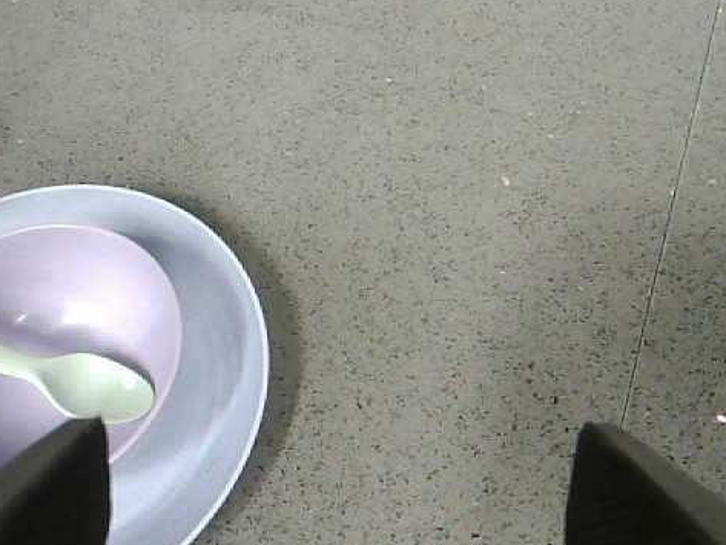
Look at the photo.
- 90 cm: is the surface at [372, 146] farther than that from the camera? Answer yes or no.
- No
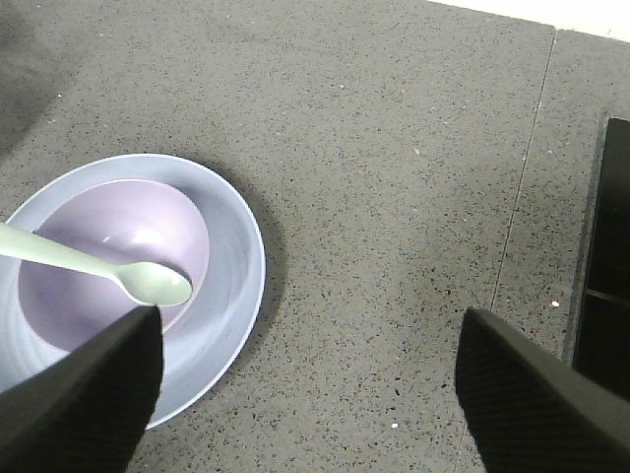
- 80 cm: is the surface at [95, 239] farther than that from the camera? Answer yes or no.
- No
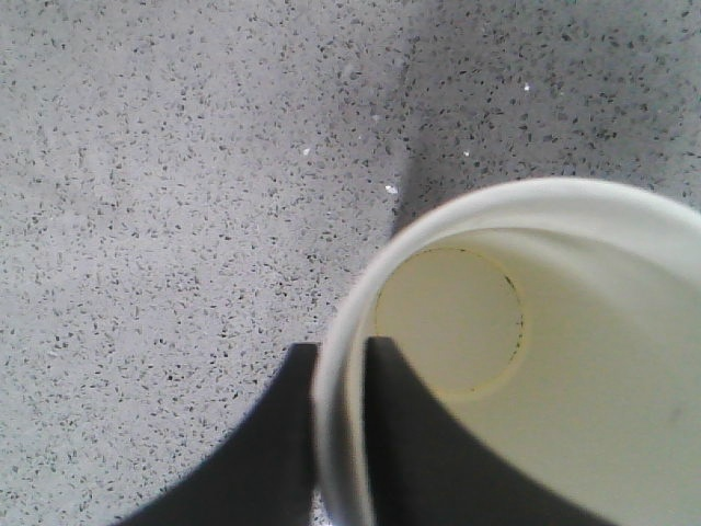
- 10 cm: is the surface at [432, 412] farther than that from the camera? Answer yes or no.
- No
